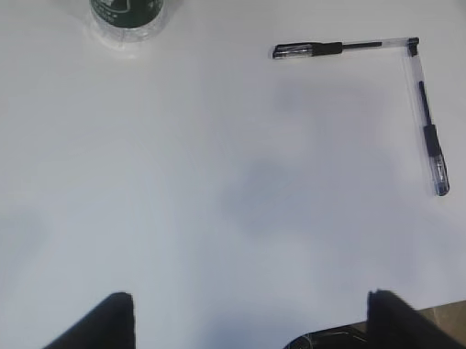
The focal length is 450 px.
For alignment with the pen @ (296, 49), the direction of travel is right.
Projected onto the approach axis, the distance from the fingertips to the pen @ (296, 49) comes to 34 cm.
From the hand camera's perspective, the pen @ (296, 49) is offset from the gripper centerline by 6 cm up.
